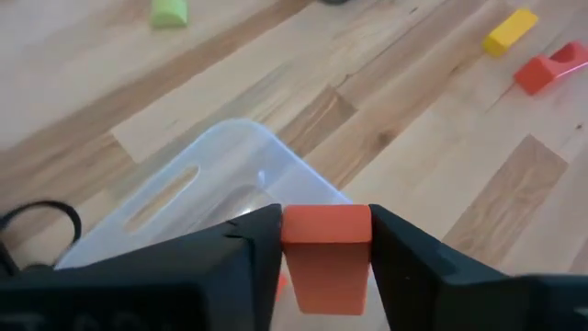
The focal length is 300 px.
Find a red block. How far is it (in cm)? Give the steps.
Location: (326, 248)
Endpoints: (287, 260), (369, 260)
Apparent size = 369 − 287 = 82 px
True size ≈ 2.7 cm
Distance = focal length × true size ÷ apparent size = 300 × 2.7 ÷ 82 = 9.9 cm
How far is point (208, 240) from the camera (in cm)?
6.3
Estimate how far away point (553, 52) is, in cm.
34.0
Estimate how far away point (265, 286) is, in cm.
7.4
